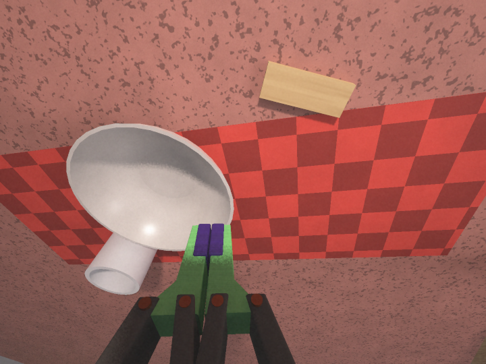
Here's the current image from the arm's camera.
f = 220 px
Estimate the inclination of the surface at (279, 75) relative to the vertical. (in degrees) 90 degrees
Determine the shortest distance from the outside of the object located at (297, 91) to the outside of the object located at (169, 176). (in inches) 2.5 in
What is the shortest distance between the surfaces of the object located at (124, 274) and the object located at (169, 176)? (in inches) 0.2 in
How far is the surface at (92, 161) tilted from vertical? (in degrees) 32 degrees
